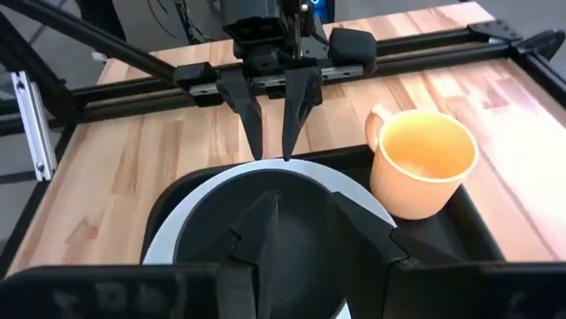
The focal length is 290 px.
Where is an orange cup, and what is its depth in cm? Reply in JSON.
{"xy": [423, 144], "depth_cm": 31.4}
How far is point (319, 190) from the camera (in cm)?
27.3
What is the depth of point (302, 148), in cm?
40.2
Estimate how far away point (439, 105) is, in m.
0.423
